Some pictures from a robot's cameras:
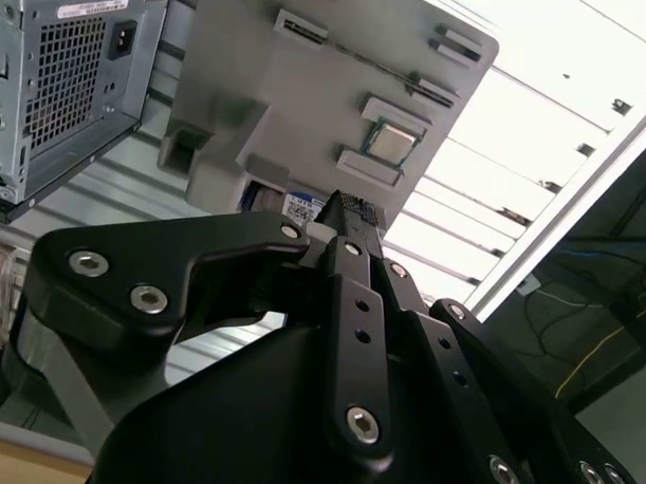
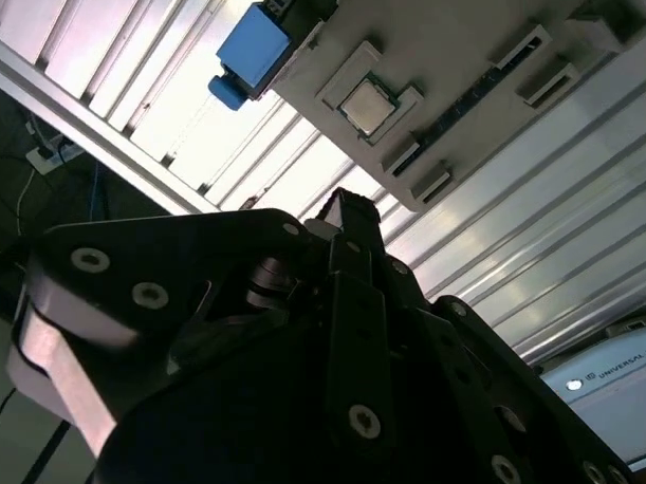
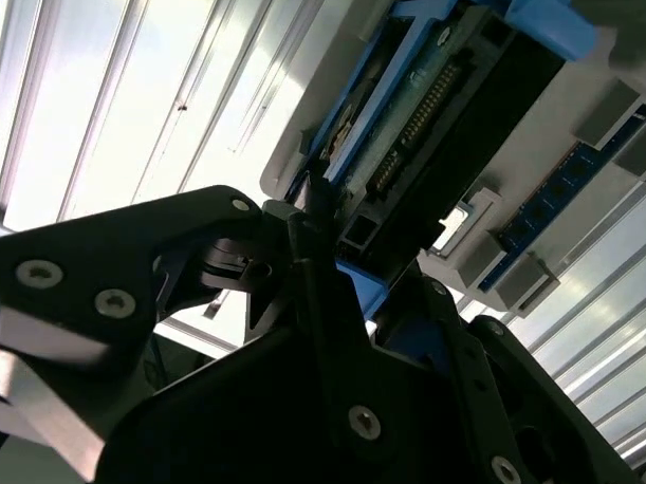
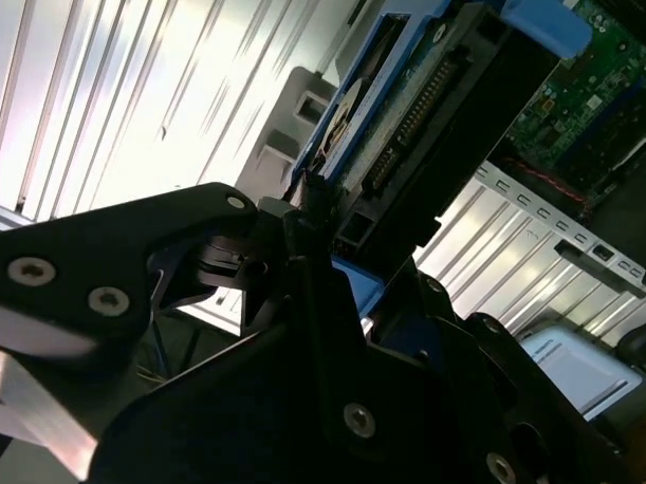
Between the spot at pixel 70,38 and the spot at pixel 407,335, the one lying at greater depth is the spot at pixel 70,38.
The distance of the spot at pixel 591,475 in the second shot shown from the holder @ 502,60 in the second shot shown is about 0.279m.
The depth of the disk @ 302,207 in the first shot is 0.340m.
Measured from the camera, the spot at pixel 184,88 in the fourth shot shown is 0.450m away.
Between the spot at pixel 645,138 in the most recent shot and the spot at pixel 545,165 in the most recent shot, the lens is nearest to the spot at pixel 645,138 in the most recent shot.
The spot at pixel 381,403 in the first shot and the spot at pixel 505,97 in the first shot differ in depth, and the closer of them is the spot at pixel 381,403 in the first shot.
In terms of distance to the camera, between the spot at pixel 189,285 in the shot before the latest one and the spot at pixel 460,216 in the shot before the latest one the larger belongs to the spot at pixel 460,216 in the shot before the latest one.
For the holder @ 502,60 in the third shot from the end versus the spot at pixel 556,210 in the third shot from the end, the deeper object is the spot at pixel 556,210 in the third shot from the end.
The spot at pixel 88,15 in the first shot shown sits 0.206m from the camera.
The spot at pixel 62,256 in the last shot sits 0.074m from the camera.
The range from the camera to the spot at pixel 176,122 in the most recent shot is 0.468m.
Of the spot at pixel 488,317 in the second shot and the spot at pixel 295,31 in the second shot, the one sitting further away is the spot at pixel 488,317 in the second shot.
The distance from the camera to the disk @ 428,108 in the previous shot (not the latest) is 0.113m.
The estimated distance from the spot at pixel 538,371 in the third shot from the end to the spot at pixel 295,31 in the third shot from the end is 0.433m.
